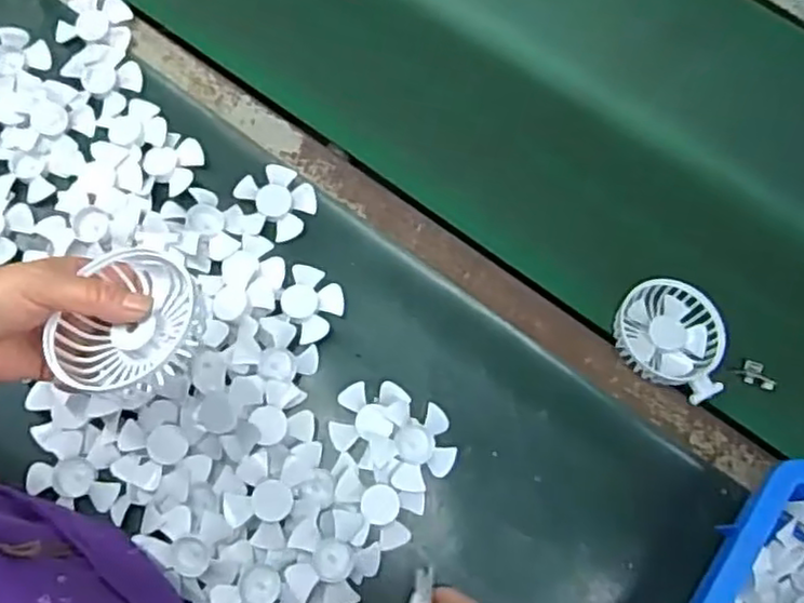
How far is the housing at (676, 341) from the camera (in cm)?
64.9
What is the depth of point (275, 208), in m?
0.671
